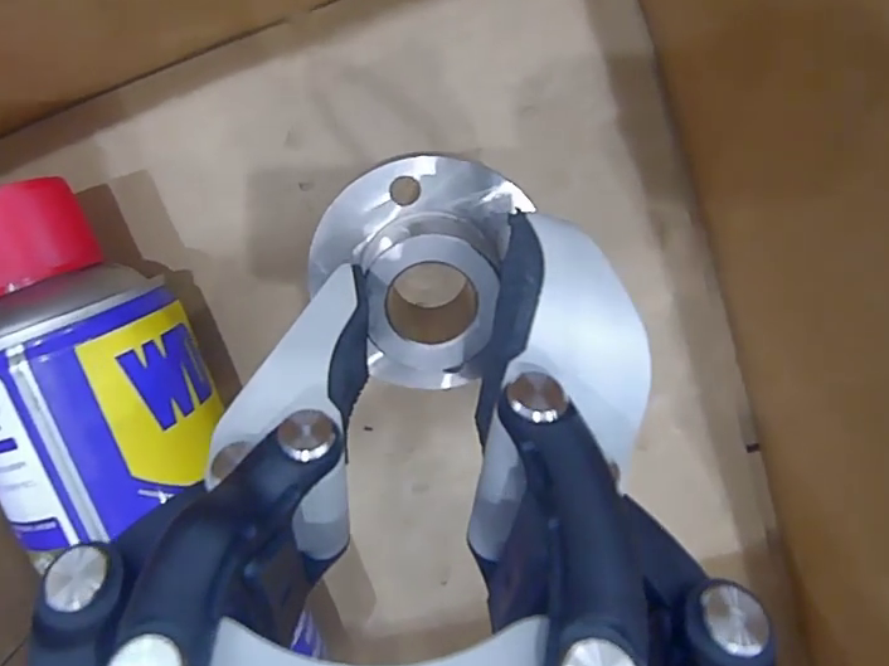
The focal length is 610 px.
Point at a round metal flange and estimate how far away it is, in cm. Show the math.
Location: (412, 210)
Opposite edges: (373, 376), (445, 155)
Size in pixels = √((445 − 373)² + (376 − 155)²) = 232 px
Real size ≈ 5.2 cm
Depth = focal length × real size ÷ size in pixels = 610 × 5.2 ÷ 232 = 13.7 cm
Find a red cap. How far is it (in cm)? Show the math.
Location: (20, 234)
Opposite edges: (7, 184), (40, 279)
Size in pixels = √((40 − 7)² + (279 − 184)²) = 101 px
Real size ≈ 2.6 cm
Depth = focal length × real size ÷ size in pixels = 610 × 2.6 ÷ 101 = 15.7 cm
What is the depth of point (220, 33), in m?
0.171
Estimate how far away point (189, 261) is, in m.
0.197
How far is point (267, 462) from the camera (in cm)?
8.5
